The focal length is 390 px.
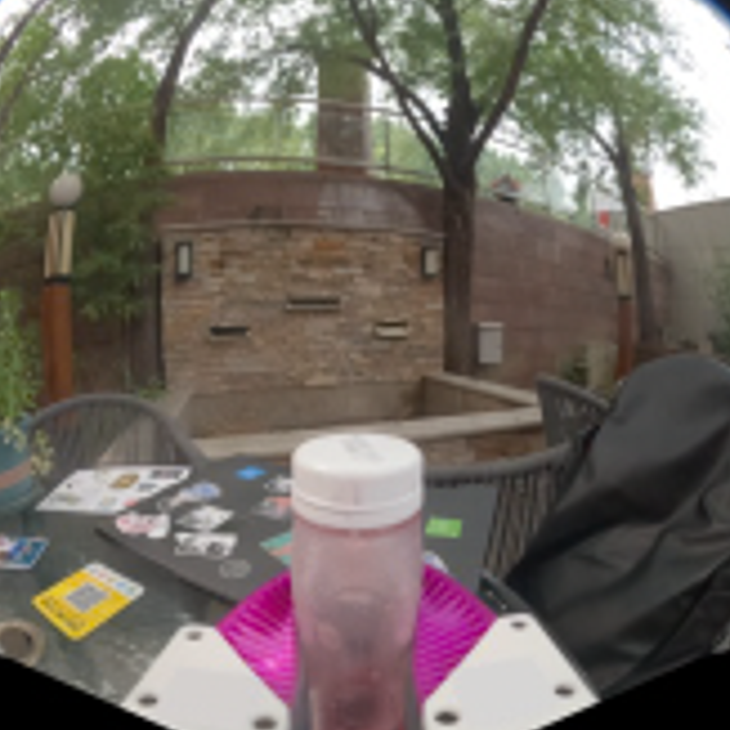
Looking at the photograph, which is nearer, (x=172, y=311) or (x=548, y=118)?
(x=172, y=311)

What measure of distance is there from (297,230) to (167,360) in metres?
1.569

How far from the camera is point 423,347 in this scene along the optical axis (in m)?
3.814

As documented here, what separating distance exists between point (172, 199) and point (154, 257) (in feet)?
1.816

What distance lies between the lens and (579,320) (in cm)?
457.7

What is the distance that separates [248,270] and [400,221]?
1.565m

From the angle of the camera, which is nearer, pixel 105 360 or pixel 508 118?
pixel 105 360

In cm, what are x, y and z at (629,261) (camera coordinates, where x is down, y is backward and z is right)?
(-123.3, -345.4, 288.2)

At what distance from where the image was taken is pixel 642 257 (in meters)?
4.187

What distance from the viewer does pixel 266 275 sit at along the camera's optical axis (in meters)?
3.215

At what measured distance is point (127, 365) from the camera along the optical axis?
108.82 inches

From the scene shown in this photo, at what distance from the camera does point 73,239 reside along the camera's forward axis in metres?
2.076

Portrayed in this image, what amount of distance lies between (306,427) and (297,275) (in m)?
1.349

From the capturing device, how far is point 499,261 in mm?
4042

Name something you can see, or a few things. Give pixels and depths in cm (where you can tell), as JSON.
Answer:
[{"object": "brick fireplace", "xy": [306, 297], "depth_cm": 336.1}, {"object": "dark round table", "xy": [6, 602]}, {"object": "bottle", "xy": [356, 597]}, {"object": "dark jacket", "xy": [660, 508]}, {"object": "yellow card", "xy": [87, 602]}]

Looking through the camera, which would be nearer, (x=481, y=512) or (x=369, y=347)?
(x=481, y=512)

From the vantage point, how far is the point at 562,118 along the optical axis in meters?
4.114

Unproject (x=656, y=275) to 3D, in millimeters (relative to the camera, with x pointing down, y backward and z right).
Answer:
(-1448, -4322, 4159)
